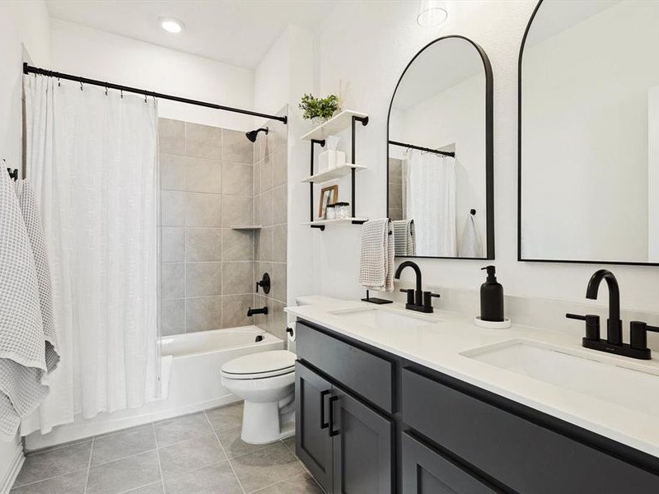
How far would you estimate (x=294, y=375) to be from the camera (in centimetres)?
206

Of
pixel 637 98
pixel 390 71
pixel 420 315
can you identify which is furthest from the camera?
pixel 390 71

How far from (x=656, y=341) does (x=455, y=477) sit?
68 cm

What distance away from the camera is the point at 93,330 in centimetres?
210

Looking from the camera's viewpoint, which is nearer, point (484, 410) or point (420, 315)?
point (484, 410)

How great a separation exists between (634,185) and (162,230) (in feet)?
10.0

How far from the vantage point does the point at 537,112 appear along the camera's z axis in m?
1.24

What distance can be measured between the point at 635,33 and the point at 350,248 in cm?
161

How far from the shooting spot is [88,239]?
2.09 m

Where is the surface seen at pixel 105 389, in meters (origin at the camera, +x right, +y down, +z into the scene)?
(-1.34, 0.86, 2.14)

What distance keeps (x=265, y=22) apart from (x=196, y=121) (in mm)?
1036

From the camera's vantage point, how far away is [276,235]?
2.83 metres

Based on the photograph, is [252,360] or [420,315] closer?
[420,315]

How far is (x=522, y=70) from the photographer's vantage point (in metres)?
1.28

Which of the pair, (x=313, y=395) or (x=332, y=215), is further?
(x=332, y=215)

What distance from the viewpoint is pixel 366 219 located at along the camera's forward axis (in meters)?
2.12

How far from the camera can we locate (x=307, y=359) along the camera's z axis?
5.38ft

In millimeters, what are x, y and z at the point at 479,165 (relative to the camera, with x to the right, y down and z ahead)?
(617, -336, 1436)

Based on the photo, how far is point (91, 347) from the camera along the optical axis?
210cm

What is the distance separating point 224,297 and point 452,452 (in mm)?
2689

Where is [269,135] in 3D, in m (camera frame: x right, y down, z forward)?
(-0.51, -0.95, 3.01)

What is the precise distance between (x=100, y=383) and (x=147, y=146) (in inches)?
58.3

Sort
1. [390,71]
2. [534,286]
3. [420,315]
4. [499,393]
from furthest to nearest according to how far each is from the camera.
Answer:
1. [390,71]
2. [420,315]
3. [534,286]
4. [499,393]
